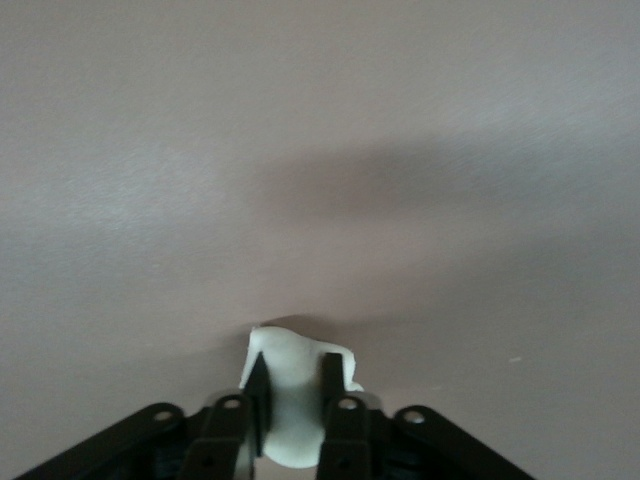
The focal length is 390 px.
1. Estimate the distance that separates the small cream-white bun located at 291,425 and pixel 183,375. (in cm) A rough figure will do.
6
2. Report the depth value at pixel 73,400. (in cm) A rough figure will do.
18
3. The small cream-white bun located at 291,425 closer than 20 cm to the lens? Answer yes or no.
yes
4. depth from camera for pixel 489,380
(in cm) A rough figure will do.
18
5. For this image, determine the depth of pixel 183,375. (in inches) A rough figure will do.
7
